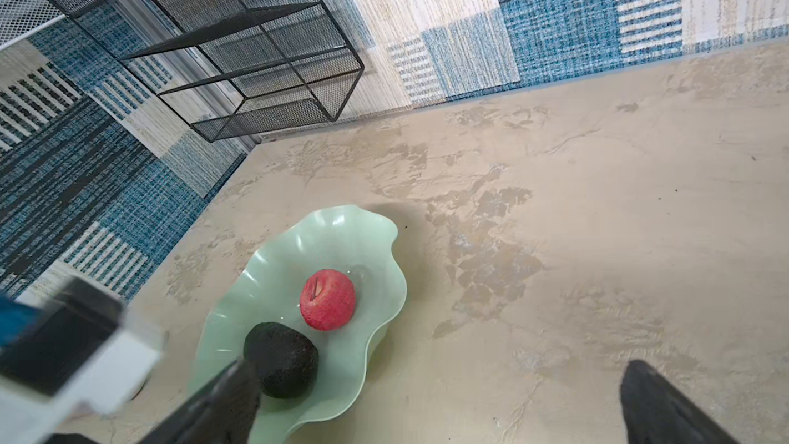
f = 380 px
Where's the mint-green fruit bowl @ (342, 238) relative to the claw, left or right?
Left.
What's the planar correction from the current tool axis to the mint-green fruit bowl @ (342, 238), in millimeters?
105 millimeters left, 166 millimeters down.
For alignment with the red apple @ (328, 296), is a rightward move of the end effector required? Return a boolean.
False
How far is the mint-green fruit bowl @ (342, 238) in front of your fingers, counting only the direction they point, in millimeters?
Approx. 288 millimeters.
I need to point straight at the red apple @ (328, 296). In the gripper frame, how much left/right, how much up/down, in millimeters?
103 millimeters left, 174 millimeters down.
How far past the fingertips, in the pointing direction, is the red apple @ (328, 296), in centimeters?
Approx. 21.2 centimeters.
